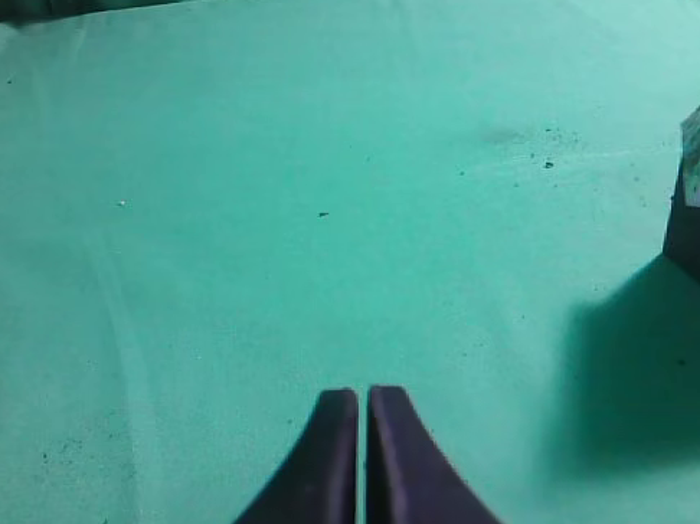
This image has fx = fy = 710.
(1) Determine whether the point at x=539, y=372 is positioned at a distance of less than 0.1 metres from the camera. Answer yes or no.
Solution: No.
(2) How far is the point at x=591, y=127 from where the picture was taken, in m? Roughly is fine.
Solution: 0.42 metres.
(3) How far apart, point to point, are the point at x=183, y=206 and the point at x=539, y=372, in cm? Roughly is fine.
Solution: 22 centimetres.
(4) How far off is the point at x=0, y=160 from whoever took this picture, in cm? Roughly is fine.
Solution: 47 centimetres.
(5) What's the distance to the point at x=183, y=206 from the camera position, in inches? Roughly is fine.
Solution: 16 inches.
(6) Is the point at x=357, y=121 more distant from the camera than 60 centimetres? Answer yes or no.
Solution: No.
